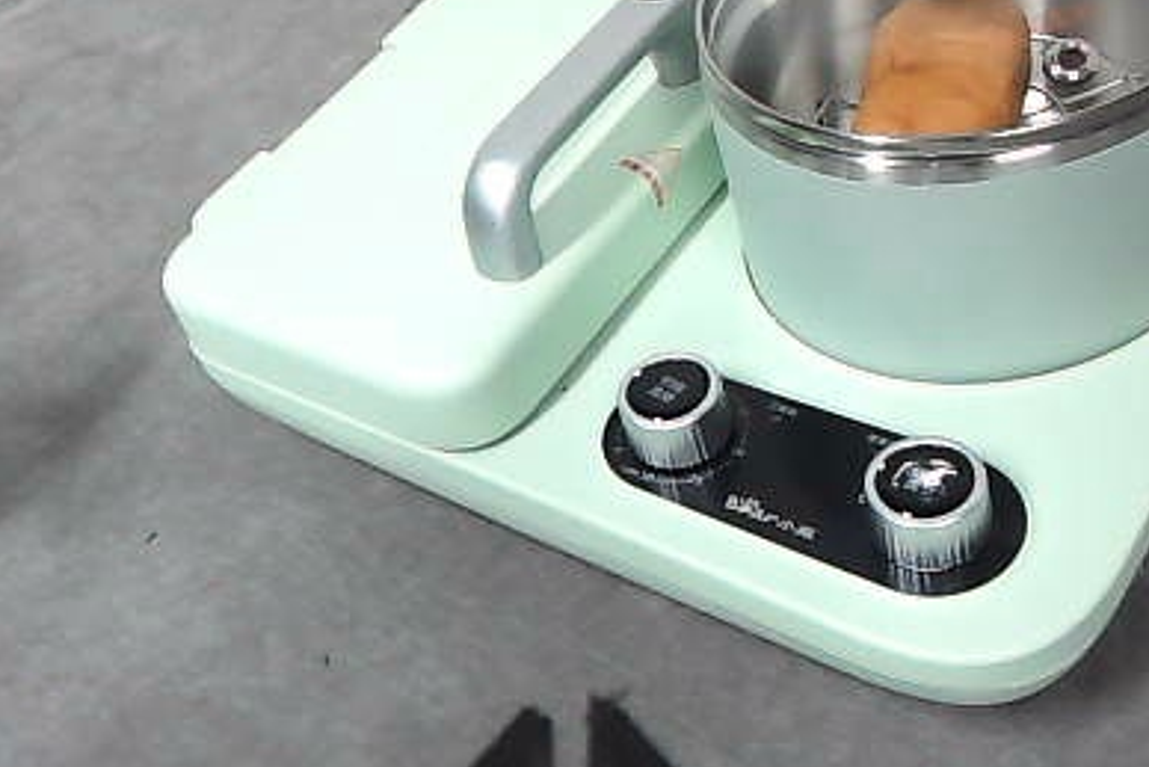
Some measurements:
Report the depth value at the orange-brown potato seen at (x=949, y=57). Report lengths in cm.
About 37.8 cm
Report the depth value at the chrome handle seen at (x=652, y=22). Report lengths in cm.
About 45.4 cm
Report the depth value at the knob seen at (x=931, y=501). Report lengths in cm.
About 36.2 cm
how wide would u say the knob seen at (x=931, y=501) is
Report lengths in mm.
About 32 mm
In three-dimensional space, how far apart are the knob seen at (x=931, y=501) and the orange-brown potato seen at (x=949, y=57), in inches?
About 5.0 in
